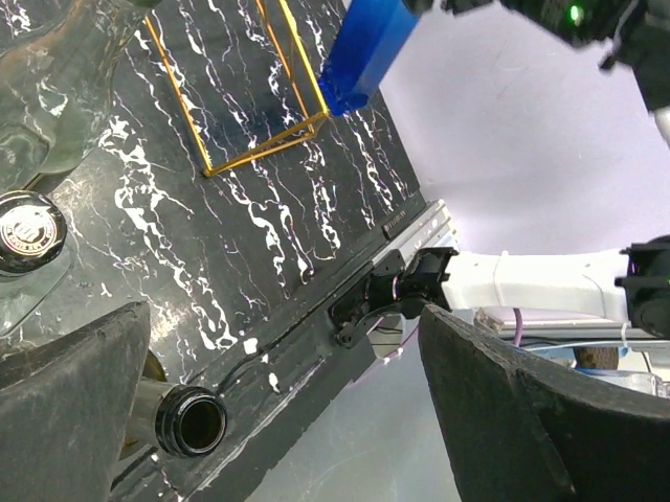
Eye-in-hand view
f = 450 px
Query: Nearer to camera: the point at (30, 470), or the point at (139, 424)?
Result: point at (30, 470)
Query: Do you think the point at (585, 54) or the point at (363, 117) is closer to the camera?
Result: point at (585, 54)
Query: How far away does the point at (248, 32) sit from the point where this was shot, in cm? Digits only.
Result: 61.6
